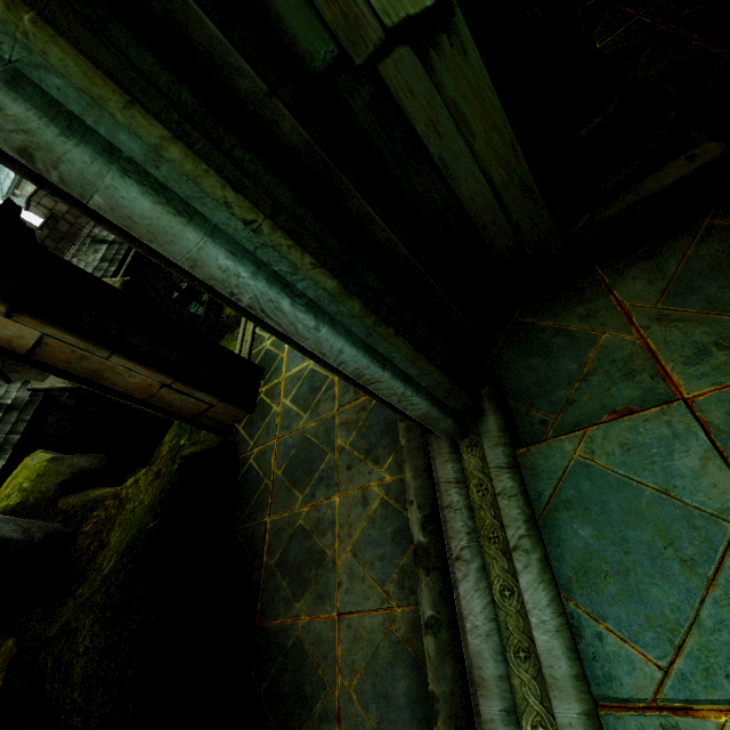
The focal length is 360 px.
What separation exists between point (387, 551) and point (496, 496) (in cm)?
131

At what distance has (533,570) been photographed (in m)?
1.75

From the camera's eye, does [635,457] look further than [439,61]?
Yes

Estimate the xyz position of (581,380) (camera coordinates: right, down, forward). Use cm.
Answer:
(125, 9, 211)

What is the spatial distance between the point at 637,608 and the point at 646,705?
1.04ft

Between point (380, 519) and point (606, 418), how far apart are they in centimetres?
193

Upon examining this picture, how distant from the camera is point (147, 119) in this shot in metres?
0.95

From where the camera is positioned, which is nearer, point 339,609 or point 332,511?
point 339,609

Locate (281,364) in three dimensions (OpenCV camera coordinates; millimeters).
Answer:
(-1230, -8, 5355)

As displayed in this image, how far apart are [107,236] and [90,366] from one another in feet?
48.2

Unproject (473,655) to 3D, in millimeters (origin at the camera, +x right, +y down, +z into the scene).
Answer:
(521, 1388, 1745)

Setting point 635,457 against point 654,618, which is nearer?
point 654,618

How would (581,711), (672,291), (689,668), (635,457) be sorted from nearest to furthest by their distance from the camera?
(689,668) < (581,711) < (635,457) < (672,291)

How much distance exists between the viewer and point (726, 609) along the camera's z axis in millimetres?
1353

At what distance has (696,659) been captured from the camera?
4.41ft

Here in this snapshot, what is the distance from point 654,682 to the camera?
54.4 inches

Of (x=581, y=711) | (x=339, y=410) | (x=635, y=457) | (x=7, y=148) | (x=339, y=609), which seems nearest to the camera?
(x=7, y=148)

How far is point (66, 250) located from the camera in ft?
47.5

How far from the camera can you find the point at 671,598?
57.2 inches

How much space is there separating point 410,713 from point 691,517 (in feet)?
6.81

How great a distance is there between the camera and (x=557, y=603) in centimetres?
163

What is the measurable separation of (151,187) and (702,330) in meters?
2.44

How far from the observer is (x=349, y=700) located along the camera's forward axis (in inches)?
102
